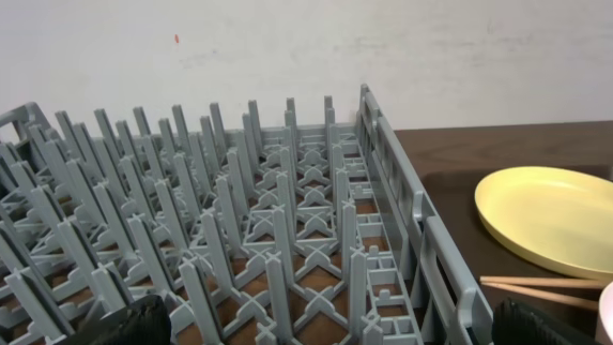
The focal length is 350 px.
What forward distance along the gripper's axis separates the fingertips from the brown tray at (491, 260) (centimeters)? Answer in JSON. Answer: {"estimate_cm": 19.7}
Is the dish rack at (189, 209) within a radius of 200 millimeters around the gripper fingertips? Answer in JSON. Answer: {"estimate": false}
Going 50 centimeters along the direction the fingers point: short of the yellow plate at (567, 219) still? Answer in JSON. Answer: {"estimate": false}
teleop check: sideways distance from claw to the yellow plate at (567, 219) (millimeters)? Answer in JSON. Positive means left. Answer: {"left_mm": -263}
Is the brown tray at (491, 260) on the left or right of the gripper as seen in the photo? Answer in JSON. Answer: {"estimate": "right"}
